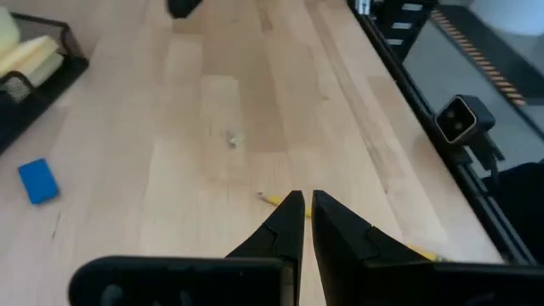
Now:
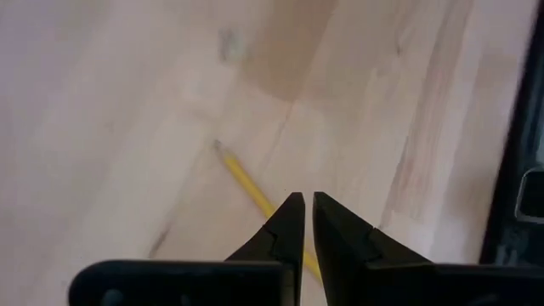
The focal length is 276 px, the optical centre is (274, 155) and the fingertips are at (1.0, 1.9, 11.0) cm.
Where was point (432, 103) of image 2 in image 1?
[362, 116]
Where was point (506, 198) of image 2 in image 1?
[438, 140]
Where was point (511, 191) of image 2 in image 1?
[437, 135]
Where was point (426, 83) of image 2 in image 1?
[351, 108]
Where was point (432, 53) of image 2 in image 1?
[342, 92]
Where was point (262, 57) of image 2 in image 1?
[254, 134]
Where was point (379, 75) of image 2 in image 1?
[323, 114]
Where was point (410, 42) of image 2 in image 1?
[328, 92]
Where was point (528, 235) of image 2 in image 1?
[469, 147]
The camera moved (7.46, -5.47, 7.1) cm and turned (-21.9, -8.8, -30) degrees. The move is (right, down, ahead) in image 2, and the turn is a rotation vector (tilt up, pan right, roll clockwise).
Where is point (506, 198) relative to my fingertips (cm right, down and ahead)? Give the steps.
In image 1: (438, 140)
Lens distortion: small
With the camera's turn undone = (438, 140) rotated by (21.9, 8.8, 30) degrees = (519, 138)
Disparity in y = 138 - 198 = -60 px
Pixels from centre = 138 - 155 = -17 px
Depth = (focal length * move down - pixels from centre * move ahead) / disparity = (276 * (-5.47) - (-17) * 7.1) / (-60) = (-1509.72 - (-120.7)) / (-60) = -1389.02 / (-60) = 23.2 cm
Right of the camera: about 19.8 cm
Down from the camera: about 3.7 cm
From the fingertips = (right, down, depth) - fingertips = (19.8, 3.7, 23.2) - (1.0, 1.9, 11.0) = (18.8, 1.8, 12.2) cm
Is that point where the fingertips would close? no
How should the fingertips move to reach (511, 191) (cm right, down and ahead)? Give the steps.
In image 1: (437, 135)
Lens distortion: small
With the camera's turn undone = (437, 135) rotated by (21.9, 8.8, 30) degrees = (523, 133)
Disparity in y = 133 - 191 = -58 px
Pixels from centre = 133 - 155 = -22 px
Depth = (focal length * move down - pixels from centre * move ahead) / disparity = (276 * (-5.47) - (-22) * 7.1) / (-58) = (-1509.72 - (-156.2)) / (-58) = -1353.52 / (-58) = 23.3 cm
Right of the camera: about 20.3 cm
Down from the camera: about 3.1 cm
From the fingertips = (right, down, depth) - fingertips = (20.3, 3.1, 23.3) - (1.0, 1.9, 11.0) = (19.3, 1.2, 12.3) cm
Is that point where the fingertips would close? no
